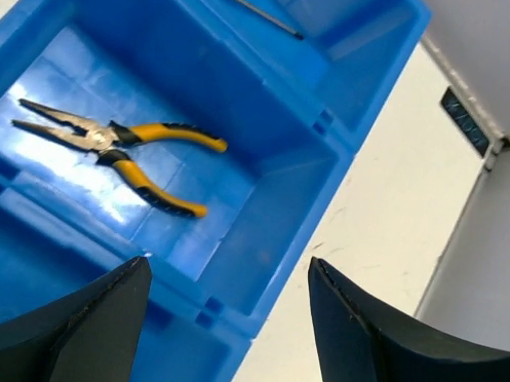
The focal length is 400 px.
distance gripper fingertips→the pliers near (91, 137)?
Roughly 0.205 m.
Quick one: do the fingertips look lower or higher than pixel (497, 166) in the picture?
Lower.
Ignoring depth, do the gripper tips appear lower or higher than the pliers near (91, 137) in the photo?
Lower.
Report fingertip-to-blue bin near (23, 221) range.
Roughly 0.117 m.
